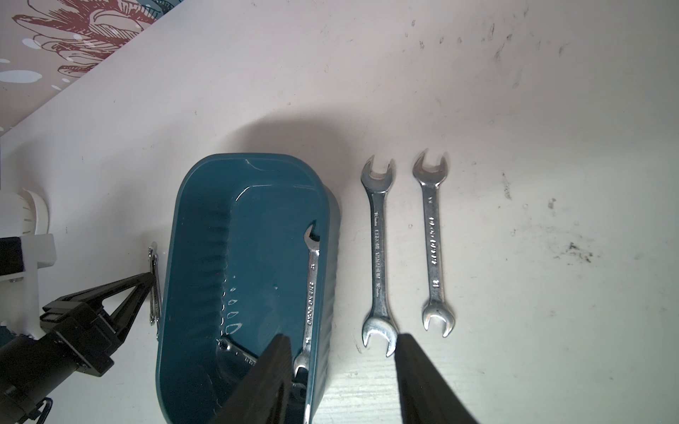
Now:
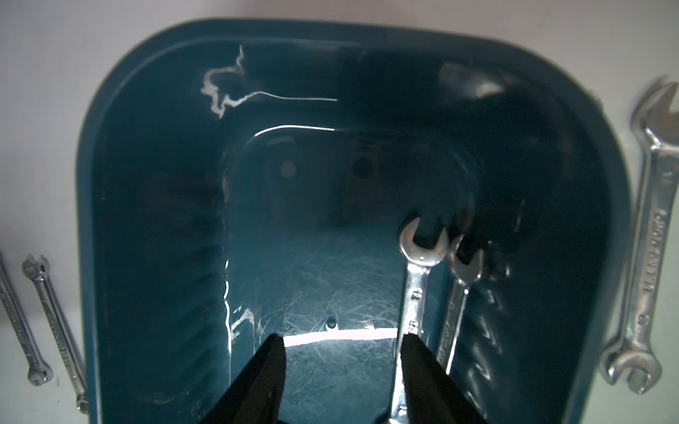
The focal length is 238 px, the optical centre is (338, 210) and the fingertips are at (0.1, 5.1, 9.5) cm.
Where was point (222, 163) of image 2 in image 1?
[229, 203]
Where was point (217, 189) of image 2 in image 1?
[227, 214]
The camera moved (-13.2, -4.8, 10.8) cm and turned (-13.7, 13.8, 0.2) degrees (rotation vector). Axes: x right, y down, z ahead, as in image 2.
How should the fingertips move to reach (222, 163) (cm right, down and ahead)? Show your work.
In image 1: (229, 203)
Lens distortion: small
Corrected for the turn = (229, 203) rotated by (13.7, -13.8, -0.2) degrees = (142, 139)
Shift in x = 142 - 222 = -80 px
Pixels from centre = 142 - 338 = -196 px
Depth = (focal length * move right - pixels from centre * move ahead) / shift = (238 * (-13.2) - (-196) * 10.8) / (-80) = (-3141.6 - (-2116.8)) / (-80) = -1024.8 / (-80) = 12.8 cm
Right of the camera = (x - centre x) * depth / focal length = (222 - 338) * 12.8 / 238 = -6.2 cm
Down from the camera = (y - centre y) * depth / focal length = (163 - 210) * 12.8 / 238 = -2.5 cm
Offset = (right, down, depth) - fingertips = (-6.2, -2.5, 12.8) - (0.1, 5.1, 9.5) = (-6.3, -7.6, 3.3) cm
Is that point where the fingertips would close? no
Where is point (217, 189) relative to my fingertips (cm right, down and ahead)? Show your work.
In image 1: (227, 214)
Lens distortion: small
Corrected for the turn = (227, 214) rotated by (13.7, -13.8, -0.2) degrees = (142, 152)
Shift in x = 142 - 217 = -75 px
Pixels from centre = 142 - 338 = -196 px
Depth = (focal length * move right - pixels from centre * move ahead) / shift = (238 * (-13.2) - (-196) * 10.8) / (-75) = (-3141.6 - (-2116.8)) / (-75) = -1024.8 / (-75) = 13.7 cm
Right of the camera = (x - centre x) * depth / focal length = (217 - 338) * 13.7 / 238 = -7.0 cm
Down from the camera = (y - centre y) * depth / focal length = (189 - 210) * 13.7 / 238 = -1.2 cm
Offset = (right, down, depth) - fingertips = (-7.0, -1.2, 13.7) - (0.1, 5.1, 9.5) = (-7.1, -6.3, 4.2) cm
Is that point where the fingertips would close? no
